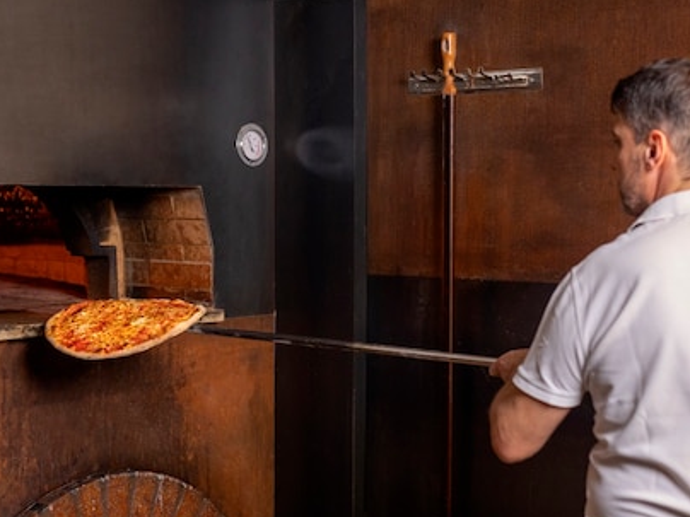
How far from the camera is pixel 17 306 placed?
150 inches

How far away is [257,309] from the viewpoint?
3.93m

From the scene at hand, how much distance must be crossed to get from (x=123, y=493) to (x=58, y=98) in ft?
3.58

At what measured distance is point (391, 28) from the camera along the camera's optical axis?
3776 mm

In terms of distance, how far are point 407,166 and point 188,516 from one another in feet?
3.96

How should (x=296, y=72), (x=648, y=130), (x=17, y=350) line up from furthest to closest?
(x=296, y=72), (x=17, y=350), (x=648, y=130)

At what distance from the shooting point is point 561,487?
3479mm

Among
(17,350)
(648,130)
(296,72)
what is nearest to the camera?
(648,130)

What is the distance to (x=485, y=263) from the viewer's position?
3.61 meters

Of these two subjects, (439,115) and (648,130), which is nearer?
(648,130)

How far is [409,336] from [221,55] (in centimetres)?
100

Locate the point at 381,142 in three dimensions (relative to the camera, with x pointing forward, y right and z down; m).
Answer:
(3.83, 0.11, -0.35)

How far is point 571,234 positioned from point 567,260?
0.07m

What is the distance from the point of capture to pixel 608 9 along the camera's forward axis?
3.32 meters

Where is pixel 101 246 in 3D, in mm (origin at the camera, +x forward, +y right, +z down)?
(3938, -746, -37)

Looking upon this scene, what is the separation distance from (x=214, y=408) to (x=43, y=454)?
1.92 feet

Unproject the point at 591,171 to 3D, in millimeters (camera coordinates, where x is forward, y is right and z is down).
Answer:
(3363, 659, -233)

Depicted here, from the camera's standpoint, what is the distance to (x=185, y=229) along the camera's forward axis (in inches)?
150

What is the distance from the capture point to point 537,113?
3.48m

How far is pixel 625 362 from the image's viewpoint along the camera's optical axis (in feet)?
6.37

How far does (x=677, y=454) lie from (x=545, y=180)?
1638 millimetres

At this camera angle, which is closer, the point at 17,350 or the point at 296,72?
the point at 17,350
